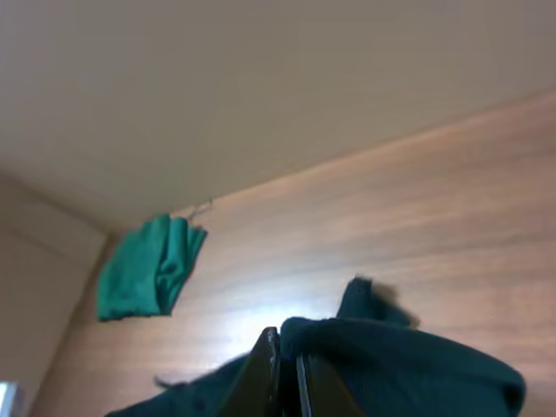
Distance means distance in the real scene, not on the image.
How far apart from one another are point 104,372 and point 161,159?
45.2 cm

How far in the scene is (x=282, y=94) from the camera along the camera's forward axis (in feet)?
1.927

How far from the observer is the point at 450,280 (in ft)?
1.515

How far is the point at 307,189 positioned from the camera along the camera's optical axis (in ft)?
2.326

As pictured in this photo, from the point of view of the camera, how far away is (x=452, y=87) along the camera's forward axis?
1.752ft

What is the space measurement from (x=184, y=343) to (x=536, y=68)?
0.705 m

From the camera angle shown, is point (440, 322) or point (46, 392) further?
point (46, 392)

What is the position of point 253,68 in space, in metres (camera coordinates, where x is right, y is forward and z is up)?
(-0.036, 0.554, 0.205)

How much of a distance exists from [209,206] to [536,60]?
0.669 metres

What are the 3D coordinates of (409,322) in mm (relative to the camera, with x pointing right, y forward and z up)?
(166, 464, -144)

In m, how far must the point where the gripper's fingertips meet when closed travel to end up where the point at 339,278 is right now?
0.481

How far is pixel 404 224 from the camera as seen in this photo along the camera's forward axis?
0.544 metres

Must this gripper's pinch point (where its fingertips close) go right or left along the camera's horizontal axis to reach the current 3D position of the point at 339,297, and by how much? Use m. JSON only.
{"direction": "right", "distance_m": 0.087}

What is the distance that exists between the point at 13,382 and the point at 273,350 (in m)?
1.053

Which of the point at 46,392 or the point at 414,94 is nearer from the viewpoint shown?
the point at 414,94

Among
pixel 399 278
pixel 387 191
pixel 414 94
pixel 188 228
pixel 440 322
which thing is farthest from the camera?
pixel 188 228

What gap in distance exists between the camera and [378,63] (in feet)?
1.696

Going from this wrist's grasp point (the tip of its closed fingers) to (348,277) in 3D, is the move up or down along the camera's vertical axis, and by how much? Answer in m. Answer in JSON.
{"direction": "down", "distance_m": 0.068}

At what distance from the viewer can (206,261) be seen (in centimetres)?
77.7

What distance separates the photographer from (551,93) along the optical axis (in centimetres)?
50.9

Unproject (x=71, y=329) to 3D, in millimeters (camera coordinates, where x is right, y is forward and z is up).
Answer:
(-514, 953, -302)

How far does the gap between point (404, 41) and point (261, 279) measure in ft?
1.419

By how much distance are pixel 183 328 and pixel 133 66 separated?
46.2cm

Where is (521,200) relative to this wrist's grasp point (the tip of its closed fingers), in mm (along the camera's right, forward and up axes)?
(305, 364, 44)

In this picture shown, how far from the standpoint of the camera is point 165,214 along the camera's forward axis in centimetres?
92.0

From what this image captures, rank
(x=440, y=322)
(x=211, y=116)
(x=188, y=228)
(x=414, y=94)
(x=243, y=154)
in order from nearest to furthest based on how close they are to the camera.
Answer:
(x=440, y=322), (x=414, y=94), (x=211, y=116), (x=243, y=154), (x=188, y=228)

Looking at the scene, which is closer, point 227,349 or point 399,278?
point 399,278
